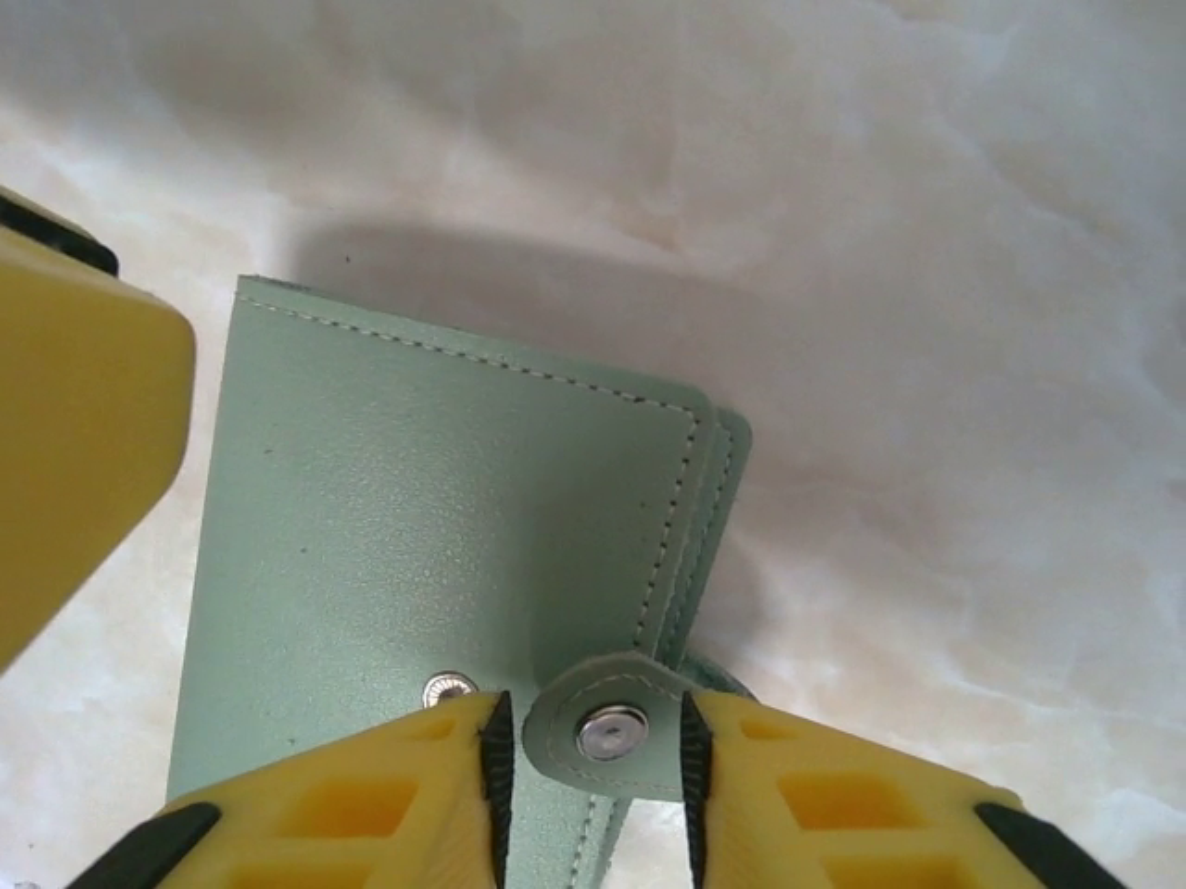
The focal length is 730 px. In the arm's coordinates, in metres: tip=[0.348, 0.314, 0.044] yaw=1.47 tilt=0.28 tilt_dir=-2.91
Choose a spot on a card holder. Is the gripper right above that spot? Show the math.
Card holder: pixel (434, 499)
Spot straight below the gripper: (598, 725)
Offset right in the image ≈ -0.023 m
Offset up in the image ≈ 0.028 m
Image right, in the arm's axes = (cos(yaw), sin(yaw)) = (cos(1.47), sin(1.47)) = (0.101, 0.995)
Image up, in the arm's axes = (-sin(yaw), cos(yaw)) = (-0.995, 0.101)
Move = offset right × image right + offset up × image up = -0.023 × (0.101, 0.995) + 0.028 × (-0.995, 0.101) = (-0.030, -0.020) m
Goal = tip + move = (0.348, 0.314) + (-0.030, -0.020) = (0.318, 0.294) m
Length of the move = √((-0.030)² + (-0.020)²) = 0.036 m
Lined up (within 0.02 m)? 0.036 ≥ 0.02, so no
